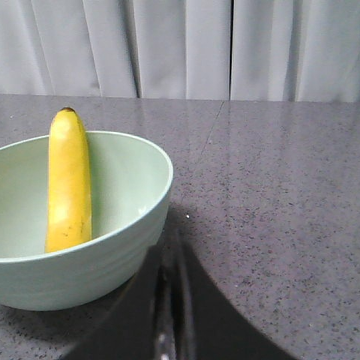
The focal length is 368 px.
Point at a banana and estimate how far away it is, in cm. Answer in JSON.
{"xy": [70, 180], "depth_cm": 34.6}
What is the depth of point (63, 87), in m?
0.834
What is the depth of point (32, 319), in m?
0.302
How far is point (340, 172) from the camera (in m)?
0.469
